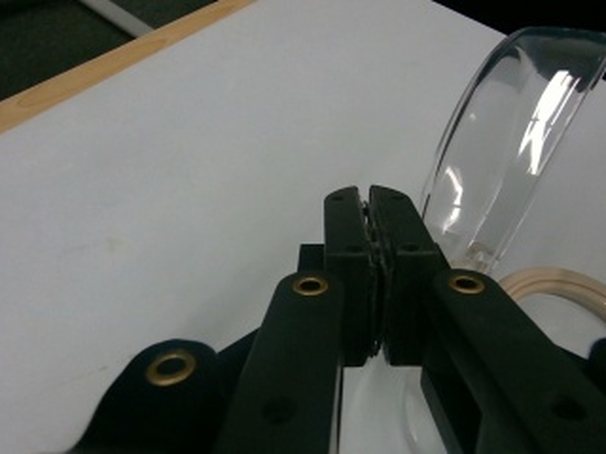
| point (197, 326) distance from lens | 229 millimeters |
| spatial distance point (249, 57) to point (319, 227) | 196 millimeters |
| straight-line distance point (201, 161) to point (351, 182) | 108 millimeters |
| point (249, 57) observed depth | 378 millimeters |
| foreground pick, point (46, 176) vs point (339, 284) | point (339, 284) |
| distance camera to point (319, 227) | 275 millimeters |
